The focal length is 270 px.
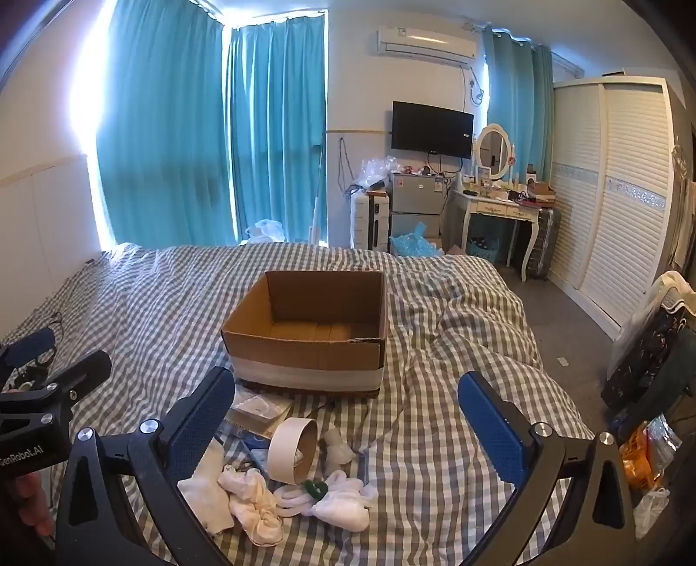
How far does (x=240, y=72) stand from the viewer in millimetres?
1677

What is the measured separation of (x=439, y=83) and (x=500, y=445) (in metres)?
2.553

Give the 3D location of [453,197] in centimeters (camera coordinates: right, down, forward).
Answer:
(92.2, -82.4, 209.6)

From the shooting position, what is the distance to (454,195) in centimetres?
207.9

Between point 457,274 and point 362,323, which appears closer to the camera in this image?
point 362,323

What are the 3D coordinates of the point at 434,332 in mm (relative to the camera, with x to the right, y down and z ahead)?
(165, 77, 487)

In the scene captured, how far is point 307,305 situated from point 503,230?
2356mm

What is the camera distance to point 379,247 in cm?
205.7

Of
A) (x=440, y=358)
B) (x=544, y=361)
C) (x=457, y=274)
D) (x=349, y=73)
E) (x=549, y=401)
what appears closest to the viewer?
(x=549, y=401)

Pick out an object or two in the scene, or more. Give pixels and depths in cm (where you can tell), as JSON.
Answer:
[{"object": "bed", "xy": [457, 392]}, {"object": "tape roll", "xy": [291, 450], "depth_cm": 23.8}]

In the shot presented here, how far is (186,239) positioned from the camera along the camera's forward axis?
1.635m

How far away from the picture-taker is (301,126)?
6.598 feet

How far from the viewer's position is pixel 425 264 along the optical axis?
708 mm

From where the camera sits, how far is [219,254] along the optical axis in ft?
2.391

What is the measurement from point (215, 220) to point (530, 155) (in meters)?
2.921

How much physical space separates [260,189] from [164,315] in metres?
2.073

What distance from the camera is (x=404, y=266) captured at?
70.5 centimetres

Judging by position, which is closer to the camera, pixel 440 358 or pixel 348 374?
pixel 348 374
